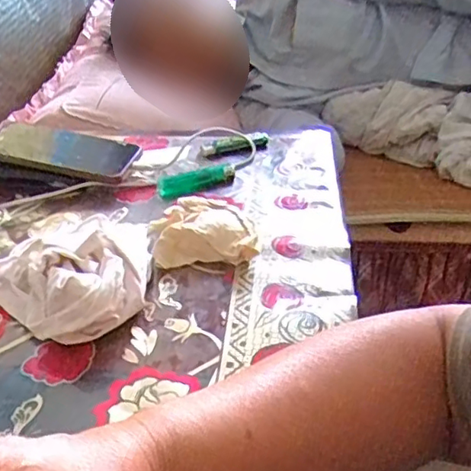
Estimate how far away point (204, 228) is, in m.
0.533
